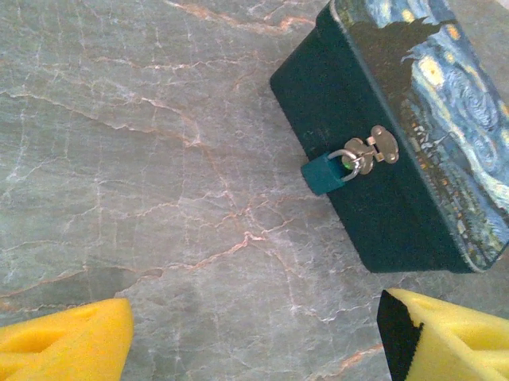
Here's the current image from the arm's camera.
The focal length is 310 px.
The small teal padlock has a width of 24 millimeters.
A straight line from the starry-night tin box at x=391, y=63 to the small teal padlock at x=324, y=174 would be 76 millimeters long.
